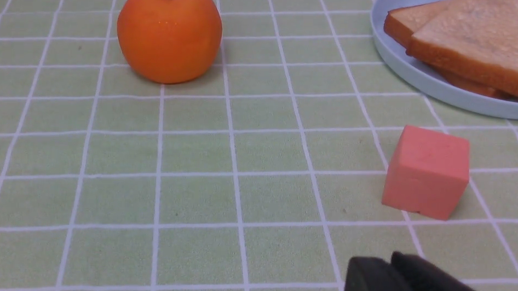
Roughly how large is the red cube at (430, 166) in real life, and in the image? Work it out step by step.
Actual size ≈ 4.7 cm
Endpoints: (418, 213), (439, 132)
Apparent size = sqrt((439 - 418)^2 + (213 - 132)^2) = 84 px
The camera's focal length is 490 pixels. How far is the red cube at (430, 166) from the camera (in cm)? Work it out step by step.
Depth = focal length * actual size / apparent size = 490 * 4.7 / 84 = 27.4 cm
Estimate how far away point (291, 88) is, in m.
0.363
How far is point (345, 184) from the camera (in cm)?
29.8
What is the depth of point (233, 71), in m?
0.377
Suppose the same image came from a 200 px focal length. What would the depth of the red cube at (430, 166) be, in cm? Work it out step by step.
Depth = focal length * actual size / apparent size = 200 * 4.7 / 84 = 11.2 cm
